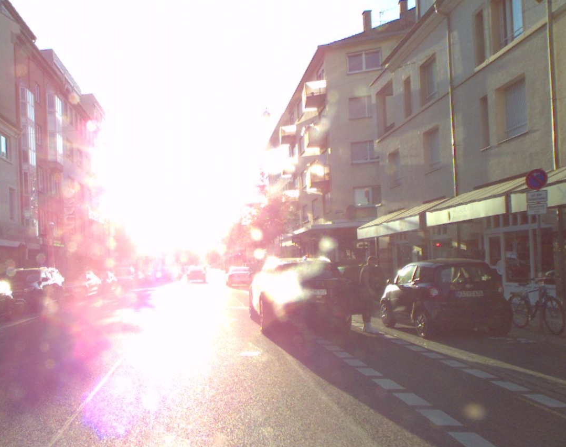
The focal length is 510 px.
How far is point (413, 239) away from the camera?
24252 millimetres

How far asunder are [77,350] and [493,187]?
14.1 meters

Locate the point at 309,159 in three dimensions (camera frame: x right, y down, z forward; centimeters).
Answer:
(159, -525, 4509)

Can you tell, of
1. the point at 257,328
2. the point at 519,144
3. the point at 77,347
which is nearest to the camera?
the point at 77,347

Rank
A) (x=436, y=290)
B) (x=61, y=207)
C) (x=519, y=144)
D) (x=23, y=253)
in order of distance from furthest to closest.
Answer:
(x=61, y=207) > (x=23, y=253) > (x=519, y=144) > (x=436, y=290)

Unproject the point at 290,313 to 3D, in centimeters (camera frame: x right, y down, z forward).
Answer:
(5, 185, 1082)

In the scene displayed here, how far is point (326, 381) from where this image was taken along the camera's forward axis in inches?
266

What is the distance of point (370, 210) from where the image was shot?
37.3 metres

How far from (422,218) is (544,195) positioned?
1149cm

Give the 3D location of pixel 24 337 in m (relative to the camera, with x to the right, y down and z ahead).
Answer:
(-6.01, 2.62, 10.68)

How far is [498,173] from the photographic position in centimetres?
1785

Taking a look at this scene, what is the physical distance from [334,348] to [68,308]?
44.6 ft

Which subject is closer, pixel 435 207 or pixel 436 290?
pixel 436 290

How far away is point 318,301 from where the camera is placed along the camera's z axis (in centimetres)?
1072

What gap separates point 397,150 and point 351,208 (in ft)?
36.3

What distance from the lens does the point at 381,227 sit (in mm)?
24106

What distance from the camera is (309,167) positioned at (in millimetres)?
45180

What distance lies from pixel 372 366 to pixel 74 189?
38.3 metres

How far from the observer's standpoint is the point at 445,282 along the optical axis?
435 inches

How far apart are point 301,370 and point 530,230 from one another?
1148cm

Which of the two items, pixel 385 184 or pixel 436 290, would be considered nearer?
pixel 436 290

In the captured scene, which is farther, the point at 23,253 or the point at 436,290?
the point at 23,253

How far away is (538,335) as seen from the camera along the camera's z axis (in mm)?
11103
